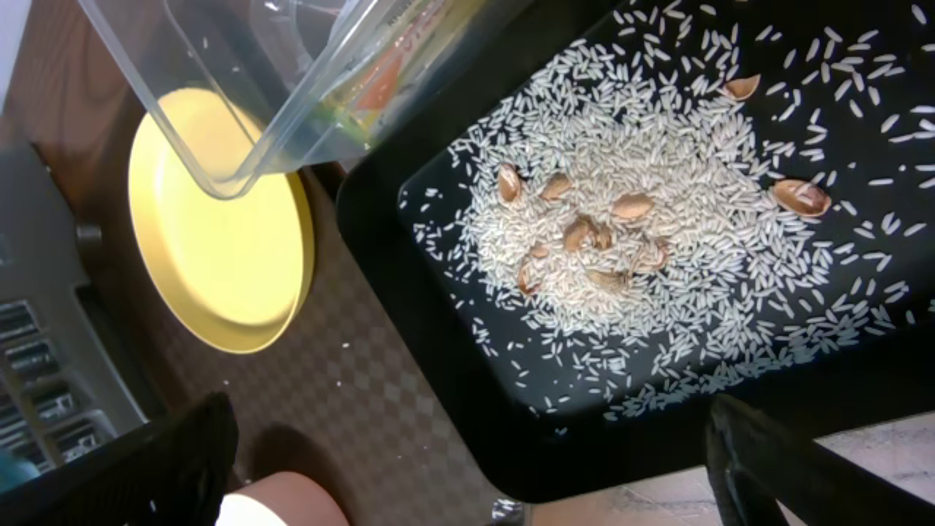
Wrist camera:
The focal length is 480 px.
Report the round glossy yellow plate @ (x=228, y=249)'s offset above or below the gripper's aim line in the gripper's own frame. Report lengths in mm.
down 67
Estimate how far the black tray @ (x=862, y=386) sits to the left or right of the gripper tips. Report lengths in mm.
right 149
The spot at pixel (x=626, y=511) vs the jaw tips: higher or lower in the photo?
Lower.
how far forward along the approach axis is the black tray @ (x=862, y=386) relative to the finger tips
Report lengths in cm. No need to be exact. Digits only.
7
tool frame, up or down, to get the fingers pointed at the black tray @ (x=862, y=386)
down
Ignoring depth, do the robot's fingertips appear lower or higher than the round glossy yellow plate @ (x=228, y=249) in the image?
Lower.
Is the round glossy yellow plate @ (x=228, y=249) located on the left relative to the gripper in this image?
Yes.
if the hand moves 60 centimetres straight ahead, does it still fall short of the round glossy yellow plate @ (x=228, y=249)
No.
